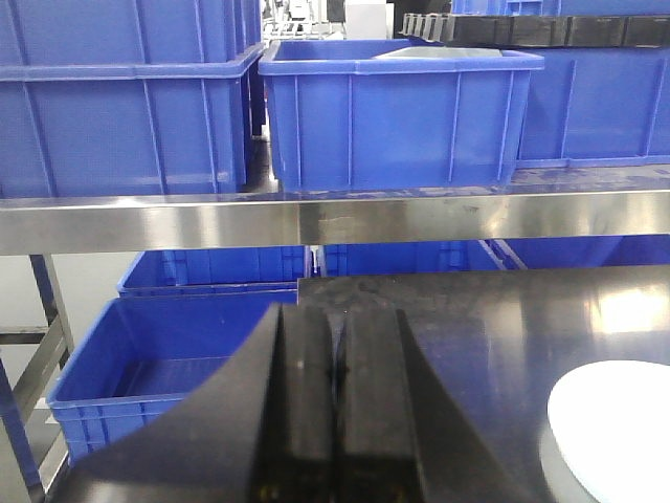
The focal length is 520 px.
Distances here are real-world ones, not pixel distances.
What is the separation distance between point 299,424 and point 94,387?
1.089 m

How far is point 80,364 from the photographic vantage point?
0.987m

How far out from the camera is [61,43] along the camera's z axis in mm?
577

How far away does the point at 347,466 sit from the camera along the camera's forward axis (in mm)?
74

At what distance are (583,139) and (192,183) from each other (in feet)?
1.783

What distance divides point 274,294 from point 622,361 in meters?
0.835

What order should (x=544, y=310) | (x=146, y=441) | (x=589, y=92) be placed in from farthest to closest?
1. (x=589, y=92)
2. (x=544, y=310)
3. (x=146, y=441)

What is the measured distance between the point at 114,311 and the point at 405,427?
1.213 m

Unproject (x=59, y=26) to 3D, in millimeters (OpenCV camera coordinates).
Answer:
(-291, -223, 570)

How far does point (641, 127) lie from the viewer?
0.735 metres

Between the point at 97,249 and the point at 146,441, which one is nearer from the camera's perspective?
the point at 146,441

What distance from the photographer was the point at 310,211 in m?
0.621

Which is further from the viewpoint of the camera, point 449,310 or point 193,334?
point 193,334

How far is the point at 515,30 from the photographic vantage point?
691 millimetres

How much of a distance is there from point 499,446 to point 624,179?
17.67 inches

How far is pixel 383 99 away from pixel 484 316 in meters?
0.275

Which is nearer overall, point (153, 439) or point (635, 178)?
point (153, 439)

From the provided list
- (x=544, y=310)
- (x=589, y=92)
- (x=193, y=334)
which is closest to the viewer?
(x=544, y=310)

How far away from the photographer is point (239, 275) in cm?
146.8

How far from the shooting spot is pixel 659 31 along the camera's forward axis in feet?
2.178

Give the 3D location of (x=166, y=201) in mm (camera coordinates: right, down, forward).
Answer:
(-187, -33, 615)

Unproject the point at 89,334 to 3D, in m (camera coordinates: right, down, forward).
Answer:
(-0.476, 0.214, 1.055)

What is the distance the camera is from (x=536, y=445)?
393mm
